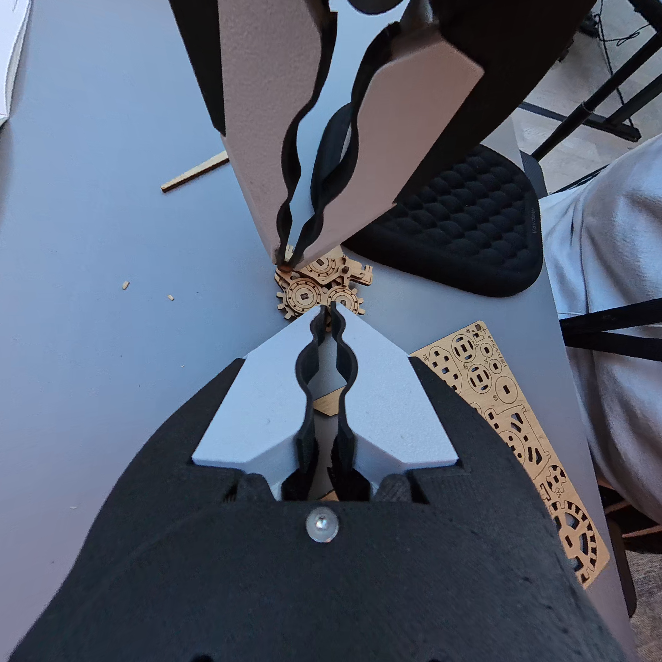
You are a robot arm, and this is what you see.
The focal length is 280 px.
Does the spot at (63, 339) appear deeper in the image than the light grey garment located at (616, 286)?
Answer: no
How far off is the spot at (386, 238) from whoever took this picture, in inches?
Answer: I'd say 6.8 inches.
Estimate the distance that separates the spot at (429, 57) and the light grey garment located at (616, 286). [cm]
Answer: Looks like 25.1 centimetres.
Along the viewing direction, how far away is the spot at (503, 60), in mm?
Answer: Its depth is about 66 millimetres.
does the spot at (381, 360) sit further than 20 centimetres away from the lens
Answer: no
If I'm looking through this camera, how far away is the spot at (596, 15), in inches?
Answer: Its depth is about 84.1 inches.
